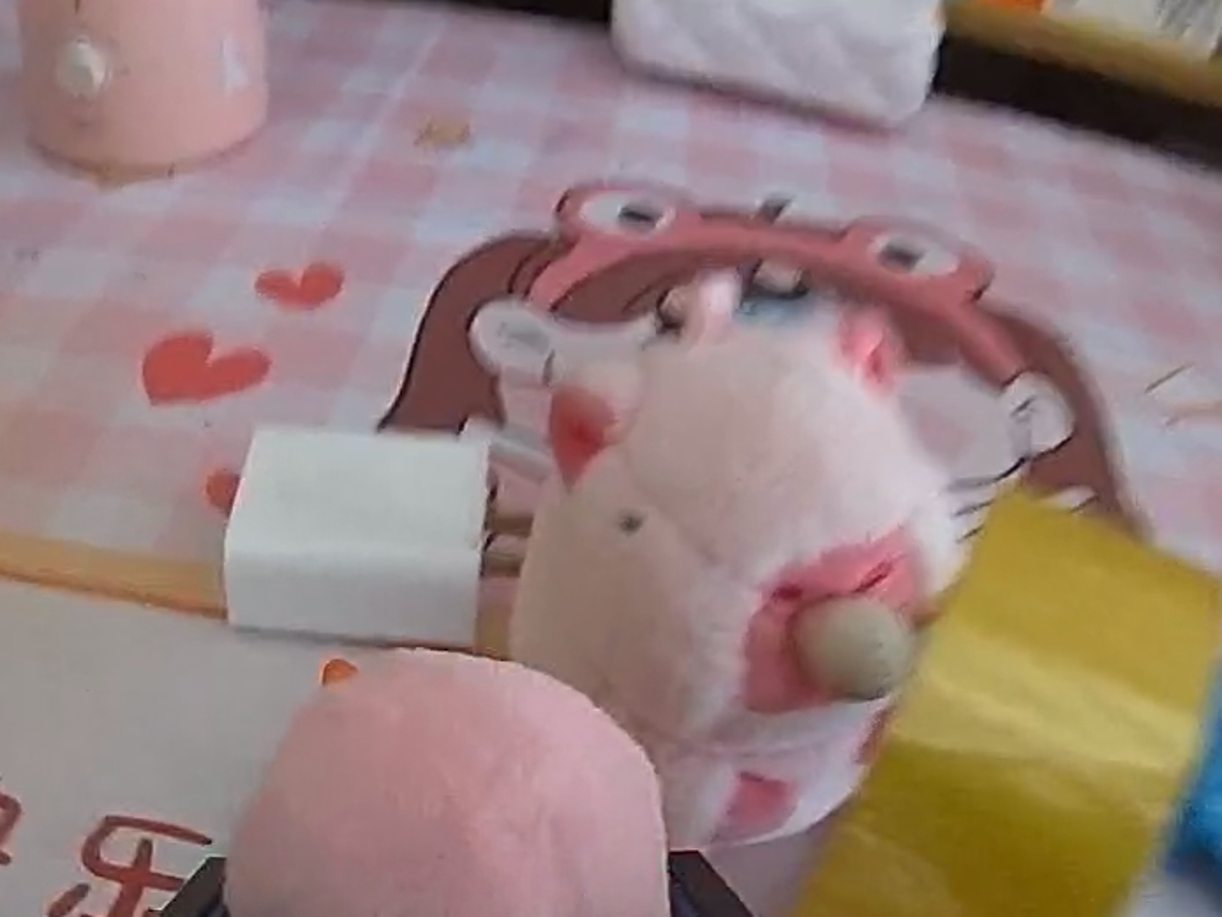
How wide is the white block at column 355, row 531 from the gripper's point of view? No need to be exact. The physical width of the white block at column 355, row 531 comes out to 5 cm.
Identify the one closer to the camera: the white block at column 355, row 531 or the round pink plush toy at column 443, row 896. Measured from the camera, the closer of the white block at column 355, row 531 and the round pink plush toy at column 443, row 896 is the round pink plush toy.
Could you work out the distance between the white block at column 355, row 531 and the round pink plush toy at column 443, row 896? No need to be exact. Measured point to point, the white block at column 355, row 531 and the round pink plush toy at column 443, row 896 are 15 cm apart.
